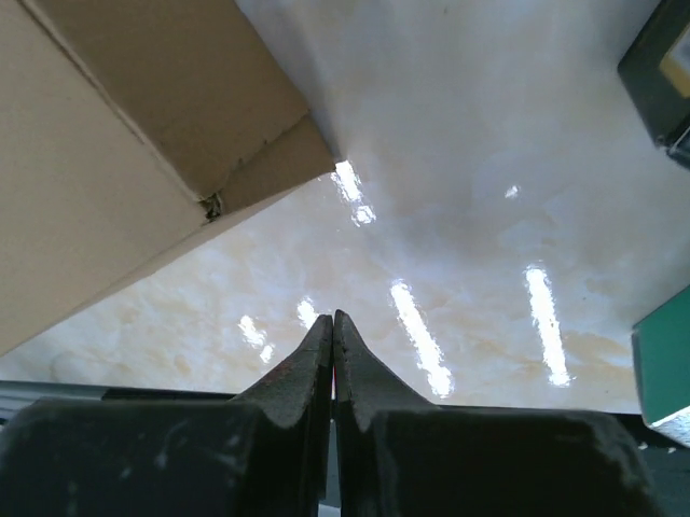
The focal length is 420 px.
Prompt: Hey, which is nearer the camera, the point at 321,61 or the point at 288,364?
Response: The point at 288,364.

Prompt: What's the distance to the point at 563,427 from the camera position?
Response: 3.3 cm.

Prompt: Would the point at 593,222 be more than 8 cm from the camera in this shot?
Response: Yes.

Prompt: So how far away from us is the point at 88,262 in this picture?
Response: 13.4 cm.

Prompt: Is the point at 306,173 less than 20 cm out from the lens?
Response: Yes.

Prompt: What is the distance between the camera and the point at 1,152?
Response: 11.1 cm.

